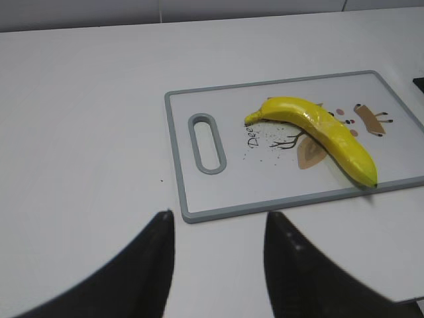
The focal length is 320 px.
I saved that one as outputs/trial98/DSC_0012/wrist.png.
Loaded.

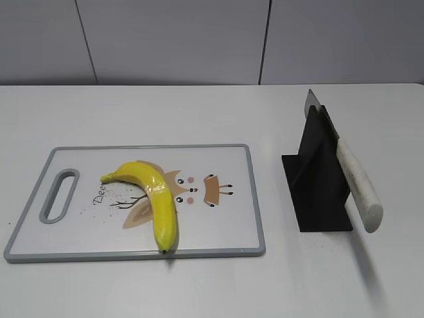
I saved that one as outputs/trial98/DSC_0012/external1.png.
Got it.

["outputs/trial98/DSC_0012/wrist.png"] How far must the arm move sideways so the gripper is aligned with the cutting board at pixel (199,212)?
19 mm left.

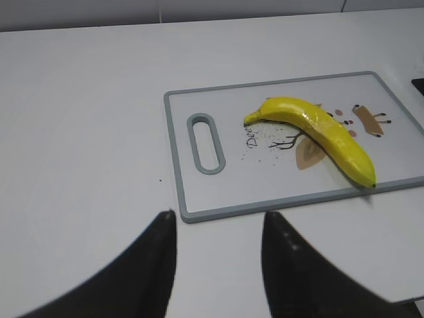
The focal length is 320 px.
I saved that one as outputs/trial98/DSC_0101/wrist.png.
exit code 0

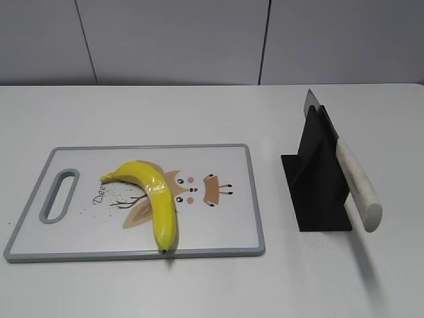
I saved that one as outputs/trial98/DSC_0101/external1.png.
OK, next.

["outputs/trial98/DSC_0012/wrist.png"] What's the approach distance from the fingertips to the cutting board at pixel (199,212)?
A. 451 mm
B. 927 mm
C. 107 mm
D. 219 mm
D

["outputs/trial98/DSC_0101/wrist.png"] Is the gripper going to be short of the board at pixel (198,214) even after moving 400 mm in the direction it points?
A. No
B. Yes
A

